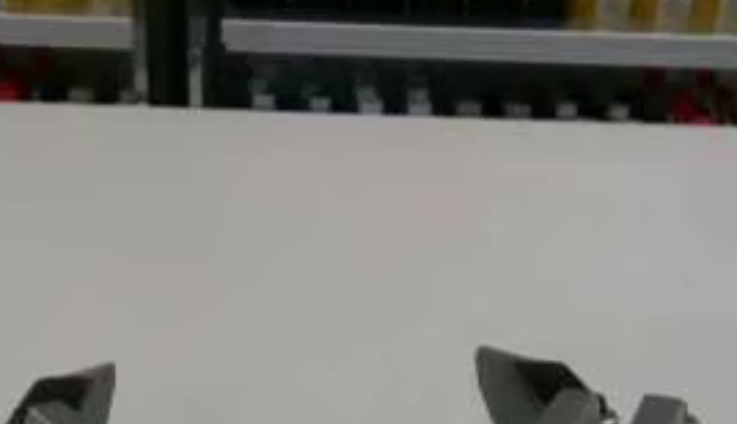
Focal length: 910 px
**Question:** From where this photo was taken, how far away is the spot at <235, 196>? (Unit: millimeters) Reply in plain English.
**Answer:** It's roughly 521mm from the lens.

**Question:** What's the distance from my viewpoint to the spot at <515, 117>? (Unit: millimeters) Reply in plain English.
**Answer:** Estimated at 1300mm.

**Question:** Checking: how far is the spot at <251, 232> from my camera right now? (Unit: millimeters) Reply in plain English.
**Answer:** 486mm from the camera.

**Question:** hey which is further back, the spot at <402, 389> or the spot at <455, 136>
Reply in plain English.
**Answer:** The spot at <455, 136> is more distant.

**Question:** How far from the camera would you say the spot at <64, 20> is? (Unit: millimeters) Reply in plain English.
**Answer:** About 1075mm.

